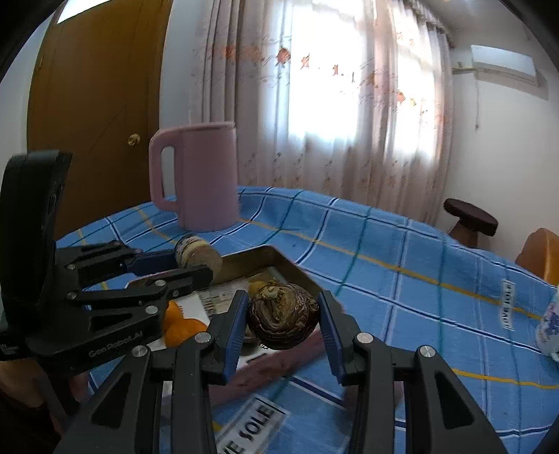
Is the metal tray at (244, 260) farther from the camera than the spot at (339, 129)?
no
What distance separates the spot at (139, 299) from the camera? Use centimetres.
roughly 10 centimetres
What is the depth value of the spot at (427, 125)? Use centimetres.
roughly 148 centimetres
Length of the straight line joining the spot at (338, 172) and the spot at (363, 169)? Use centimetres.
roughly 18 centimetres
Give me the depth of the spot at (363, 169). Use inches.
roughly 51 inches
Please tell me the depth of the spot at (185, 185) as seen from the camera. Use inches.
roughly 15 inches
